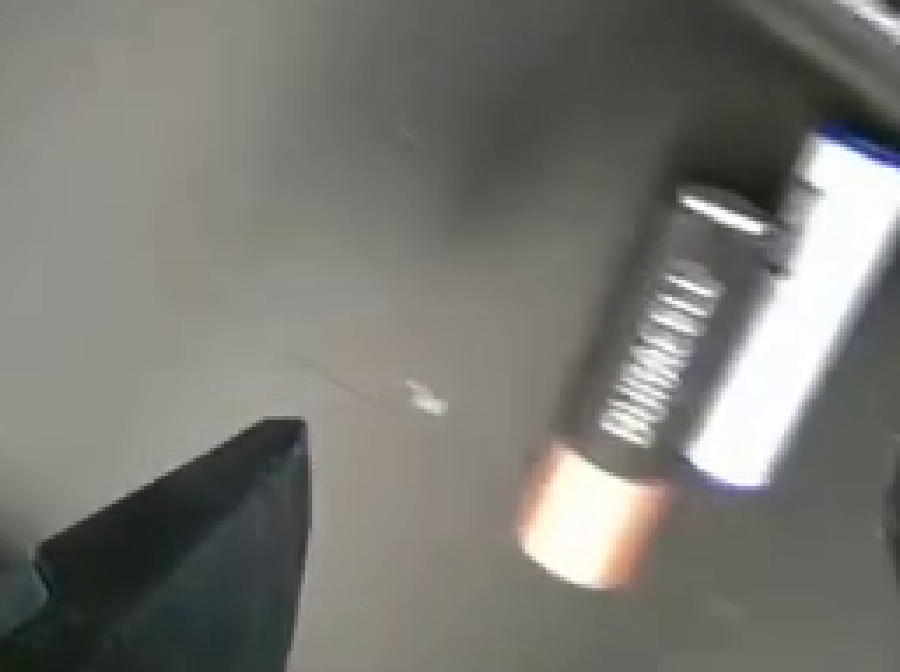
Width-wise, the copper-tipped battery at (597,505) comes in at 0.014 m.
The copper-tipped battery at (597,505) is at a depth of 0.131 m.
